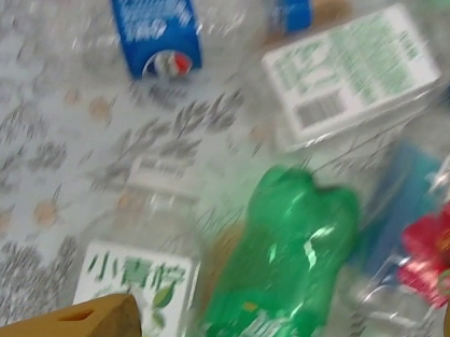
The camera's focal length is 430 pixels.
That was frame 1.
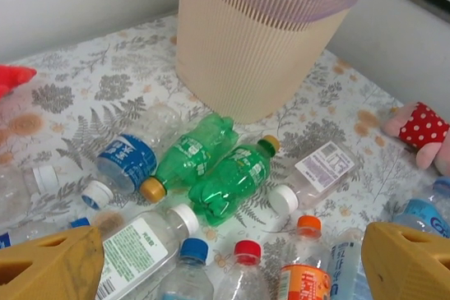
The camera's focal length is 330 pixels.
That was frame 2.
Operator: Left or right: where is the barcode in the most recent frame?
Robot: Left
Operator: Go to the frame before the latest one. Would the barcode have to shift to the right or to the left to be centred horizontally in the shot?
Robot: Left
